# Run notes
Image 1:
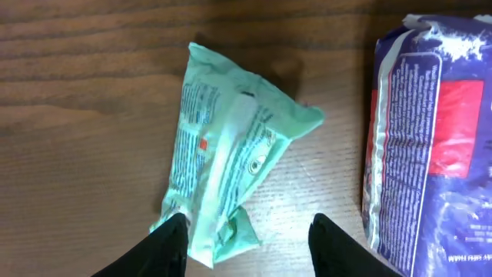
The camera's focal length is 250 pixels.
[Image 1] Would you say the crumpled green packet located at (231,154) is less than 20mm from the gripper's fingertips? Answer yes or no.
no

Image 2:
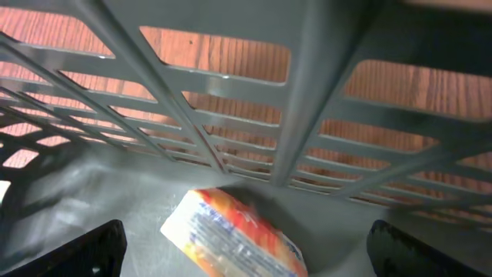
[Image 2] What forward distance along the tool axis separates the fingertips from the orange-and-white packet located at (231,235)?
Only counting the approach direction, the orange-and-white packet located at (231,235) is forward of the fingertip plane by 15mm.

